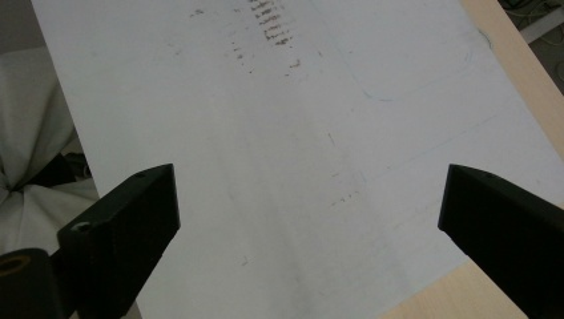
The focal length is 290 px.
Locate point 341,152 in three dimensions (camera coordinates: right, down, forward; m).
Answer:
(0.067, -0.009, 0.321)

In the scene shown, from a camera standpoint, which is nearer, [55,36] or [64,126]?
[55,36]

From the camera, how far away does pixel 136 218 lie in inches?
2.86

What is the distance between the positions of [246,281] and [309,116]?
0.185m

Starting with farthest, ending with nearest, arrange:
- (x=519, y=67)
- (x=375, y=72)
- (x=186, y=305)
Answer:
(x=519, y=67) > (x=375, y=72) > (x=186, y=305)

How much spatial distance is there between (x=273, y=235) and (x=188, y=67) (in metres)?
0.204

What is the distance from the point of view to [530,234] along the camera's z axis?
0.221 feet

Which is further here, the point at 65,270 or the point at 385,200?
the point at 385,200

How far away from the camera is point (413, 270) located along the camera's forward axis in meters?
0.304

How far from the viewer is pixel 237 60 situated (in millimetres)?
328

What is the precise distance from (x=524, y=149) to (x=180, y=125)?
0.416 metres

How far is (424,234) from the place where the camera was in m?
0.315

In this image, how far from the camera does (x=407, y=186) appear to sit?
1.063 feet

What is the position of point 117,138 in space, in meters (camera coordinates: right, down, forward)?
(-0.164, -0.022, 0.289)

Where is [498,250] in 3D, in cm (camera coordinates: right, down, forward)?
(5.8, 2.4, 7.6)

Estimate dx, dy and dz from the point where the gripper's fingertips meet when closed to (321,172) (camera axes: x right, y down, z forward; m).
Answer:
(0.035, 0.005, 0.200)

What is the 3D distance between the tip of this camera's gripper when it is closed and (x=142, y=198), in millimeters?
58

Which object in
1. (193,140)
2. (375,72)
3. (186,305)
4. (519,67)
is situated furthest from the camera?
(519,67)

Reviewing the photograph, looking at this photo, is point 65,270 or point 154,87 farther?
point 154,87

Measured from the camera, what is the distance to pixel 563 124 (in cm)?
38.9

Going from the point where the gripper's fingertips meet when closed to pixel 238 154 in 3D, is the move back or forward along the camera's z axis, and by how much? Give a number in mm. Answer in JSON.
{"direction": "forward", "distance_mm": 191}

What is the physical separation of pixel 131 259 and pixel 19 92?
496 millimetres

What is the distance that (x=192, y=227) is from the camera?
11.07 inches

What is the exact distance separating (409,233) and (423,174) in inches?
2.75

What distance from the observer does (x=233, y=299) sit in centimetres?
27.3

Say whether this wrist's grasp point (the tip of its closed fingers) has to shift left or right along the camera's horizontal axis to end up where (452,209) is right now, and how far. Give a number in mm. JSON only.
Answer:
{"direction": "right", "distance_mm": 47}

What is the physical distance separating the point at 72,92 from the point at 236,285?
25.5 cm
